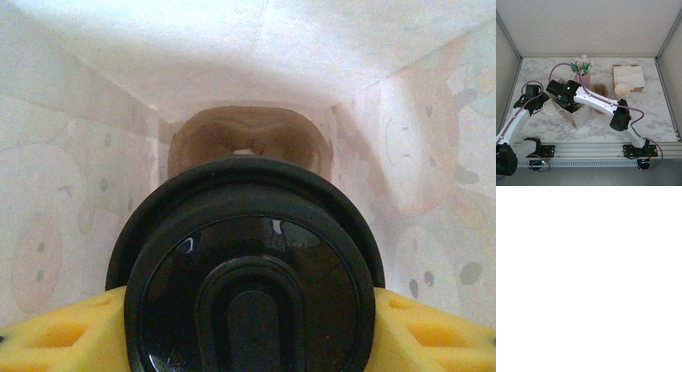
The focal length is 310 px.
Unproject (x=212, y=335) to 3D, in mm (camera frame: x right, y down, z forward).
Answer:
(-9, 36, 75)

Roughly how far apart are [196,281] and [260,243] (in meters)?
0.018

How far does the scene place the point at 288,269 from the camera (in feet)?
0.248

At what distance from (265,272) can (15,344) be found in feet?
0.177

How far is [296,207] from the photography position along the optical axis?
0.075 metres

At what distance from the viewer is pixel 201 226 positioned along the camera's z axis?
0.074 m

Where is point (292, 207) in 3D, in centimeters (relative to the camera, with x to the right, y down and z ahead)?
(1.1, 0.5, 7.5)

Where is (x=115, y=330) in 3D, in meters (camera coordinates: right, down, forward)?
(-0.033, 0.035, 0.076)

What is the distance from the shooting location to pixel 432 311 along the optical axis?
7.5 centimetres

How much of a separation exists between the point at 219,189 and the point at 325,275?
3.6cm

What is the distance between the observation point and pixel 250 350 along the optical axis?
75 millimetres

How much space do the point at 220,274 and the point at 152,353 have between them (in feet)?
0.093

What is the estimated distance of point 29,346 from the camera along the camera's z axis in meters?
0.062

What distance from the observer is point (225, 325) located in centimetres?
7.4

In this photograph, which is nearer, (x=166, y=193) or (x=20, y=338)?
(x=20, y=338)

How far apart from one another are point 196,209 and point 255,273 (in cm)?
2.1

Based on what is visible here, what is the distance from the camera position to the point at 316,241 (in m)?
0.076

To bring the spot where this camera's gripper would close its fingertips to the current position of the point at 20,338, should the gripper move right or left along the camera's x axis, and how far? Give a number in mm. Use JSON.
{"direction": "left", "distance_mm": 49}

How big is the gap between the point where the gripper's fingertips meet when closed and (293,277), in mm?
24

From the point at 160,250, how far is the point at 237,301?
2.2cm

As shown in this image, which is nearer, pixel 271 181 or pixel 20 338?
pixel 20 338

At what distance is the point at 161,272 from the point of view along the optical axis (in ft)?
0.248

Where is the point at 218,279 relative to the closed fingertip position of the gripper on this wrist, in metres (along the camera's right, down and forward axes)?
(-0.008, -0.014, -0.021)
